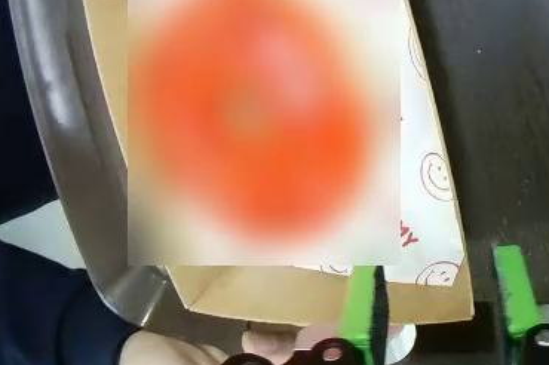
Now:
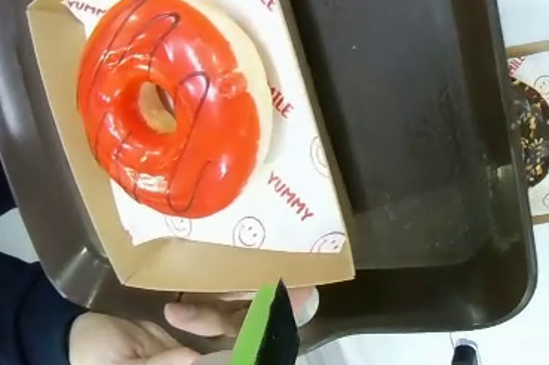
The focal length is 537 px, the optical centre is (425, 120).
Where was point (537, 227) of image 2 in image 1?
out of view
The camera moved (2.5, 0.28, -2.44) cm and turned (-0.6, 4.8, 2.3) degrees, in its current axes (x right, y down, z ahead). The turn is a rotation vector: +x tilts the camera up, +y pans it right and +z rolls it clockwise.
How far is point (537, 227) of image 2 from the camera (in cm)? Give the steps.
Match in image 1: out of view, so can't triangulate
Depth by eye ≈ 41.7 cm
